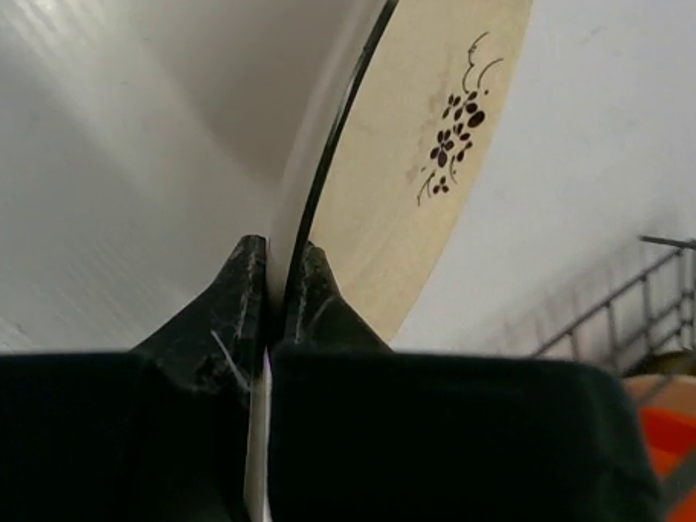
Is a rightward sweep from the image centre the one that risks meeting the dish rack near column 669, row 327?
Yes
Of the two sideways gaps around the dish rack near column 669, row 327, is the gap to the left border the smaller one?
No
